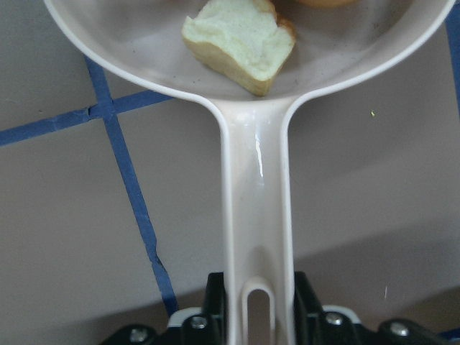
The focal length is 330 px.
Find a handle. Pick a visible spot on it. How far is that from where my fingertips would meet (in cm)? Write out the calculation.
Where the fingertips would meet: at (256, 292), depth ≈ 16.0 cm
Handle: at (257, 236), depth ≈ 15.5 cm
Forward = object depth - fingertip depth = 15.5 - 16.0 = -0.5 cm
Right of the fingertips ≈ 0.0 cm
Down from the fingertips ≈ -2.8 cm
Straight-line distance = sqrt(forward^2 + right^2 + down^2) = sqrt((-0.5)^2 + 0.0^2 + (-2.8)^2) = 2.8 cm
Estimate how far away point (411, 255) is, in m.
0.243
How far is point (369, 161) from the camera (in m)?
0.233
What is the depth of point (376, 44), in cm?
20.0
